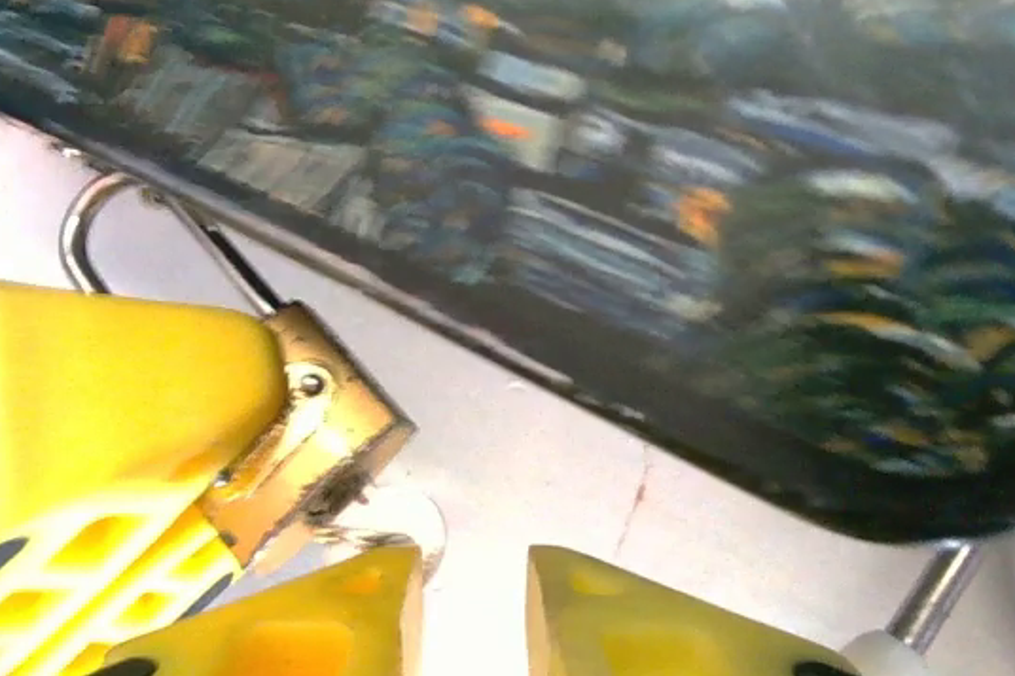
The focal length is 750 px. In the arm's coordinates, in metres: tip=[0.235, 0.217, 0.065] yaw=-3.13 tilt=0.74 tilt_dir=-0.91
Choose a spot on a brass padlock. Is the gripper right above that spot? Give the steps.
Brass padlock: at (313, 423)
Where the gripper would land: (613, 519)
Error right in the picture ~ -0.022 m
Error up in the picture ~ 0.019 m
Picture right, in the arm's axes = (cos(yaw), sin(yaw)) = (cos(-3.13), sin(-3.13)) = (-1.000, -0.012)
Picture up, in the arm's axes = (-sin(yaw), cos(yaw)) = (0.012, -1.000)
Move = error right * picture right + error up * picture up = -0.022 * (-1.000, -0.012) + 0.019 * (0.012, -1.000) = (0.022, -0.019) m
New position = tip + move = (0.235, 0.217) + (0.022, -0.019) = (0.257, 0.198) m
Length of the move = sqrt(0.022**2 + (-0.019)**2) = 0.029 m
Lined up (within 0.02 m)? 0.029 >= 0.02, so no
